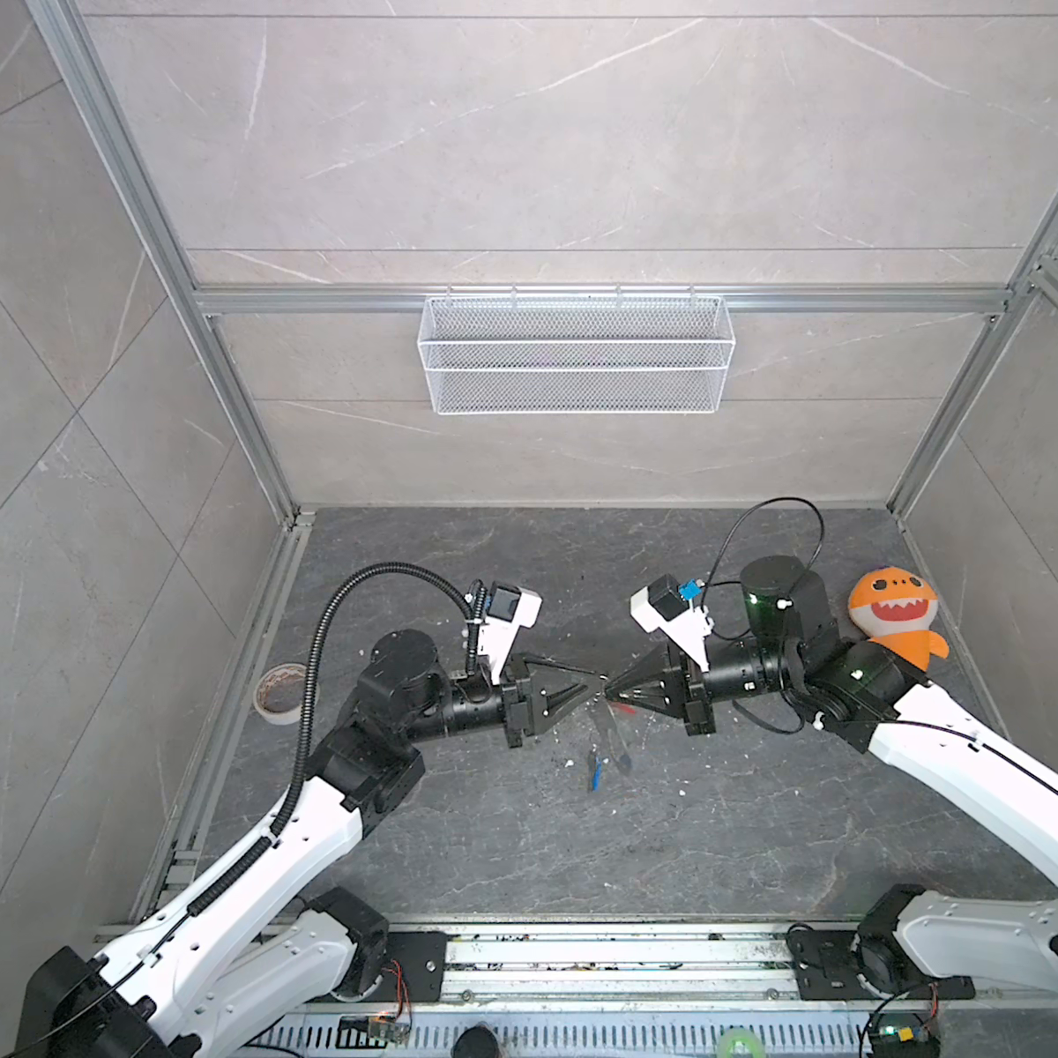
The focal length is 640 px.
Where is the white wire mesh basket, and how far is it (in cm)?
(677, 361), 90.1 cm
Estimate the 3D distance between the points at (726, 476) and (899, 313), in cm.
38.0
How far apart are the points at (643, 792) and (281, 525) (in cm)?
85.6
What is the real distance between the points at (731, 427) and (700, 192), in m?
0.395
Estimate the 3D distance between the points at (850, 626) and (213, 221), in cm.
110.4
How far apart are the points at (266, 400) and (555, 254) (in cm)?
55.3
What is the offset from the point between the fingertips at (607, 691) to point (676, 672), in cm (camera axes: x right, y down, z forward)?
6.3, -2.8, -4.7
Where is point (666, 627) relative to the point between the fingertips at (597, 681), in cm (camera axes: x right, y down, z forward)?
6.1, -6.1, -5.8
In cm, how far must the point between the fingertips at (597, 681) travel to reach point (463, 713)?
13.9
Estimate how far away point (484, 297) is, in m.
0.914
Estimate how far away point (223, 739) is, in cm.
96.0
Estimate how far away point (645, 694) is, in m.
0.654
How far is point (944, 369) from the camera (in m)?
1.041
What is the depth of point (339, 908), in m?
0.662
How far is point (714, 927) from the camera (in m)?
0.784
